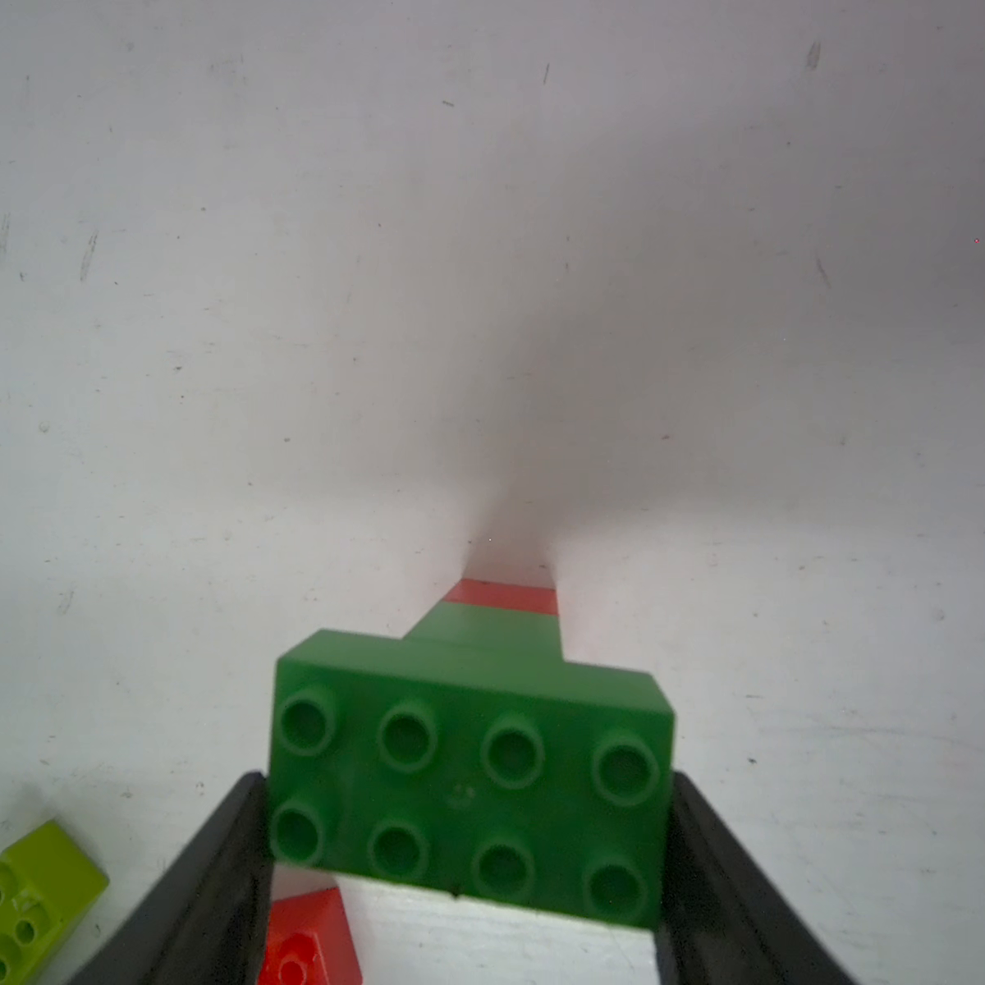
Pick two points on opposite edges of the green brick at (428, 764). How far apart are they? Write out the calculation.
Physical size ≈ 5.7 cm
Opposite edges: (271, 739), (668, 804)
Size in pixels = √((668 - 271)² + (804 - 739)²) = 402 px
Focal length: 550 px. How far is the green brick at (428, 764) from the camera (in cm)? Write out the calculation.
Depth = focal length × physical size / size in pixels = 550 × 5.7 / 402 = 7.8 cm
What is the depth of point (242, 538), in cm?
18.2
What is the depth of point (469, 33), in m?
0.171
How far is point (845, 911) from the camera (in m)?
0.162
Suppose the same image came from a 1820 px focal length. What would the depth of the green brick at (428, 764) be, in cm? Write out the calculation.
Depth = focal length × physical size / size in pixels = 1820 × 5.7 / 402 = 25.8 cm
